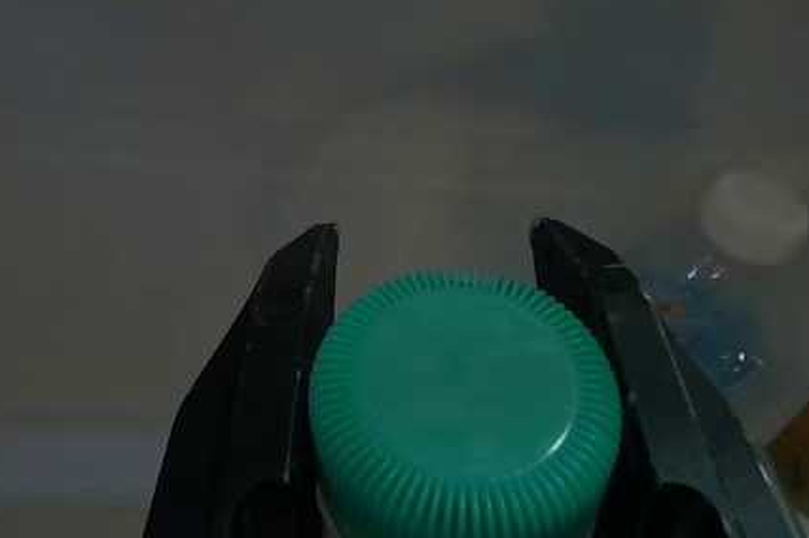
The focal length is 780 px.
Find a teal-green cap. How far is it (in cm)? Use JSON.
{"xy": [461, 429], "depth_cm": 6.6}
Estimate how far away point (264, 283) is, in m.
0.088
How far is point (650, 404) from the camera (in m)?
0.071
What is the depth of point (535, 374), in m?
0.070
